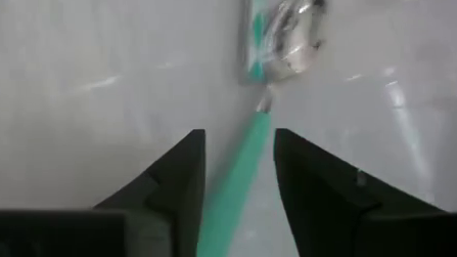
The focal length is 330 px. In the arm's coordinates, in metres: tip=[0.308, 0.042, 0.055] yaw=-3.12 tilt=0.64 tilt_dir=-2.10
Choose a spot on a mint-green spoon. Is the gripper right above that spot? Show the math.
Mint-green spoon: pixel (231, 180)
Going straight down, the gripper lands at: (182, 141)
Error right in the picture ≈ 0.022 m
Error up in the picture ≈ -0.018 m
Picture right, in the arm's axes = (cos(yaw), sin(yaw)) = (cos(-3.12), sin(-3.12)) = (-1.000, -0.022)
Picture up, in the arm's axes = (-sin(yaw), cos(yaw)) = (0.022, -1.000)
Move = error right × picture right + error up × picture up = 0.022 × (-1.000, -0.022) + (-0.018) × (0.022, -1.000) = (-0.022, 0.018) m
New position = tip + move = (0.308, 0.042) + (-0.022, 0.018) = (0.286, 0.060) m
Length of the move = √((-0.022)² + 0.018²) = 0.028 m
Lined up (within 0.02 m)? 0.028 ≥ 0.02, so no
